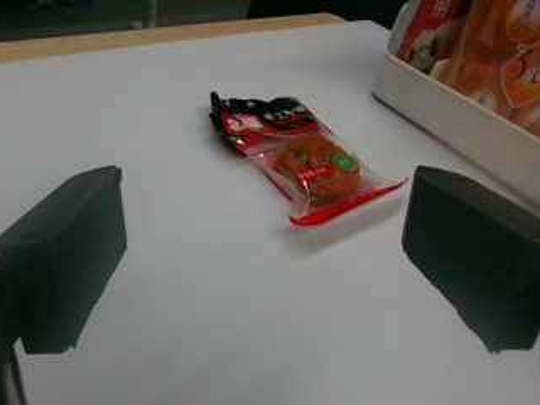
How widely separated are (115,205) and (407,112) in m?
0.361

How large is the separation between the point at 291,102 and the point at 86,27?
1773mm

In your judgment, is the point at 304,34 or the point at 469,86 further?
the point at 304,34

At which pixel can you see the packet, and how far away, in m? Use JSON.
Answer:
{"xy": [299, 159], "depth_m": 0.267}

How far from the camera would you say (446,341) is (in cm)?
21.7

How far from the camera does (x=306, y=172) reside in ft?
0.841

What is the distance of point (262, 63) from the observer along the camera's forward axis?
1.343 feet

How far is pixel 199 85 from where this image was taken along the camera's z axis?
342 millimetres

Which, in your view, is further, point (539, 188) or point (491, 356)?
point (539, 188)

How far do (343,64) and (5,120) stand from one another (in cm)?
36.9

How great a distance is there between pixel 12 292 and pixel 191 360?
12.1 cm

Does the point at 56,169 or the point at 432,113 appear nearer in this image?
the point at 56,169

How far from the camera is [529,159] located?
0.323m

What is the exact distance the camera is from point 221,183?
259 mm

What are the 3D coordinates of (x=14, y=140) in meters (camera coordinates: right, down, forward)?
(-0.172, -0.042, 0.233)

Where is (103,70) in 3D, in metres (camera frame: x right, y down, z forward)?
(-0.150, -0.120, 0.319)

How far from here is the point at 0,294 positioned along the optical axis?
61 millimetres

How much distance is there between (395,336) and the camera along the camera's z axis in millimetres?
210
